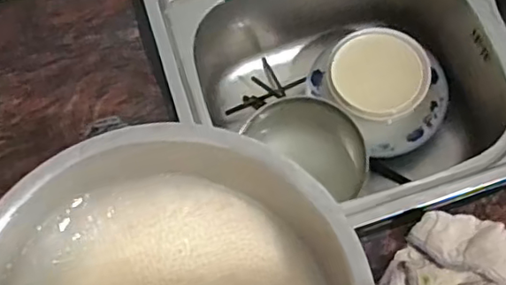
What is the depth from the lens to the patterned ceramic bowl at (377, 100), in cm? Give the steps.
Edge pixels: (337, 41), (430, 140)
True size across the line of sight ~ 19.3 cm
Apparent size = sqrt((430 - 337)**2 + (140 - 41)**2) = 136 px
Focal length ~ 590 px
Depth = focal length * true size / apparent size = 590 * 19.3 / 136 = 83.7 cm
